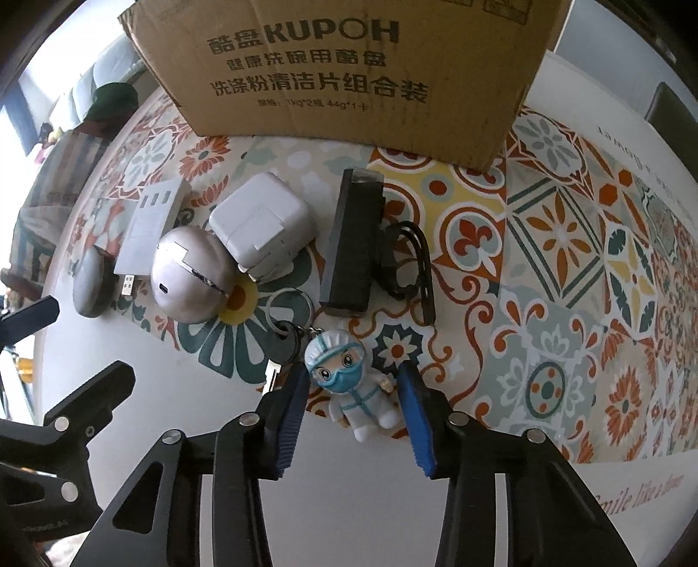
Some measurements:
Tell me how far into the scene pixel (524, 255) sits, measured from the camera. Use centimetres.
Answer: 13
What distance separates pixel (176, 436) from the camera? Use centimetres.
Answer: 6
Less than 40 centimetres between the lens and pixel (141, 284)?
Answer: yes
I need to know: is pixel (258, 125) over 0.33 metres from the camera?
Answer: no
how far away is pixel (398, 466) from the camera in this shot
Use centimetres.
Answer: 11
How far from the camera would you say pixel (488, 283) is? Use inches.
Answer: 5
